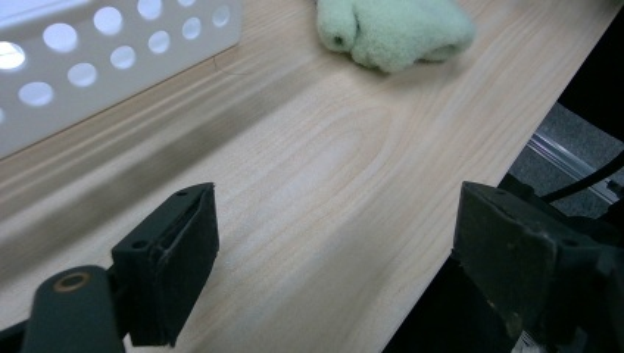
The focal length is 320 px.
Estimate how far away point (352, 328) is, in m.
0.11
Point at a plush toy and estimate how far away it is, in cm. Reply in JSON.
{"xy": [393, 33], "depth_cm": 15.1}
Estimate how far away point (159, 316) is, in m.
0.06
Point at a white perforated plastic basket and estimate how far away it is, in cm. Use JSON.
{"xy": [90, 50], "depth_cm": 10.5}
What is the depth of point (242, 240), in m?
0.11
